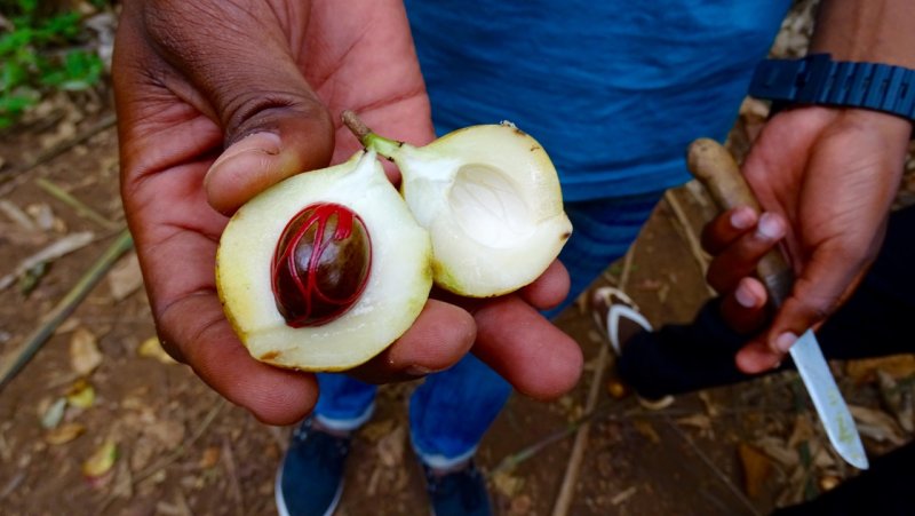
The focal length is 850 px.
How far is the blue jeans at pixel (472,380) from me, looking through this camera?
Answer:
62.3 centimetres
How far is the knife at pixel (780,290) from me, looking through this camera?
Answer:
51.8 centimetres
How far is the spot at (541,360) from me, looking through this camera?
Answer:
43.4 centimetres
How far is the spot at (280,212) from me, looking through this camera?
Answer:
42.2 centimetres
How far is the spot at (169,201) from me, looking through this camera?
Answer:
44.3 centimetres
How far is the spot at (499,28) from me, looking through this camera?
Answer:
49.4 centimetres
